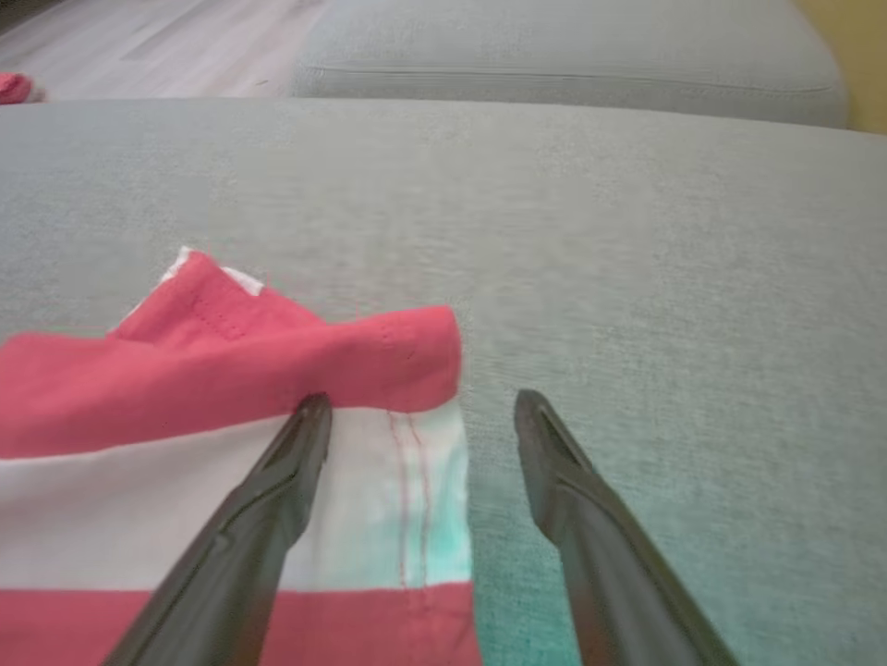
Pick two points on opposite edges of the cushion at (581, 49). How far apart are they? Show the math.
Physical span ≈ 50.3 cm
Opposite edges: (311, 34), (835, 64)
Span in the image = √((835 − 311)² + (64 − 34)²) = 525 px
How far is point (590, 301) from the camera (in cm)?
17.0
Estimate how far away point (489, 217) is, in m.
0.201
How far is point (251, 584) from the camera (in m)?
0.068
